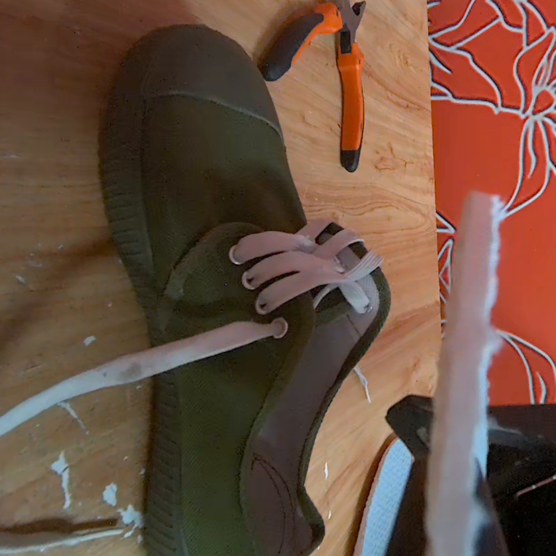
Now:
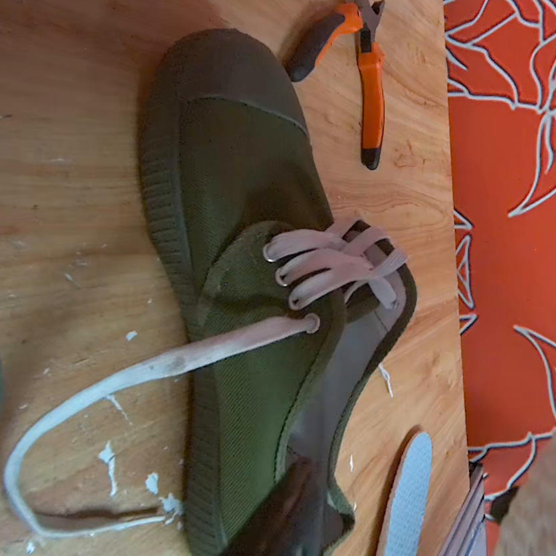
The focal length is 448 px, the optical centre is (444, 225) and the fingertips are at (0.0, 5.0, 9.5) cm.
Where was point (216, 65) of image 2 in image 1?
[183, 61]
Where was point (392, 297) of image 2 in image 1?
[365, 302]
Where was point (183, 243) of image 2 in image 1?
[144, 244]
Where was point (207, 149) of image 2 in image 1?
[171, 147]
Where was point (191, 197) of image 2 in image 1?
[153, 197]
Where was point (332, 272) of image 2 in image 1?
[301, 275]
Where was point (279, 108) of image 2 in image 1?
[250, 107]
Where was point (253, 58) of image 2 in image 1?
[223, 55]
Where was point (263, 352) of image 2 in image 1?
[227, 358]
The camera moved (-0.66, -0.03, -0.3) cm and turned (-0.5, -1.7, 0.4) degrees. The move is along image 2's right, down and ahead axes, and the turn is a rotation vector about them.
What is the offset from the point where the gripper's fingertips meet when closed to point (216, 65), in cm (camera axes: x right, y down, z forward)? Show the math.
Same point in image 1: (183, 61)
Lens distortion: small
Without the rotation = (183, 61) rotated by (0.5, 1.7, -0.4) degrees = (199, 61)
Shift in x = 199 - 216 = -17 px
Pixels from centre = 199 - 444 = -245 px
Depth = (focal length × move right - pixels from centre × move ahead) / shift = (448 × (-0.66) - (-245) × (-0.3)) / (-17) = (-295.68 - 73.5) / (-17) = -369.18 / (-17) = 21.7 cm
Right of the camera ≈ -11.0 cm
Down from the camera ≈ -7.3 cm
Offset = (right, down, depth) - fingertips = (-11.0, -7.3, 21.7) - (0.0, 5.0, 9.5) = (-11.0, -12.3, 12.2) cm
Would closing now pinch that exact spot? no
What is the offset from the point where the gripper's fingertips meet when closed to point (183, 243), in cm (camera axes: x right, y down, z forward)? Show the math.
Same point in image 1: (144, 244)
Lens distortion: small
Without the rotation = (144, 244) rotated by (0.5, 1.7, -0.4) degrees = (163, 242)
Shift in x = 163 - 183 = -20 px
Pixels from centre = 163 - 444 = -281 px
Depth = (focal length × move right - pixels from centre × move ahead) / shift = (448 × (-0.66) - (-281) × (-0.3)) / (-20) = (-295.68 - 84.3) / (-20) = -379.98 / (-20) = 19.0 cm
Right of the camera = (x - centre x) × depth / focal length = (183 - 444) × 19.0 / 448 = -11.1 cm
Down from the camera = (y - centre y) × depth / focal length = (243 - 225) × 19.0 / 448 = 0.8 cm
Offset = (right, down, depth) - fingertips = (-11.1, 0.8, 19.0) - (0.0, 5.0, 9.5) = (-11.1, -4.2, 9.5) cm
Would closing now pinch that exact spot? no
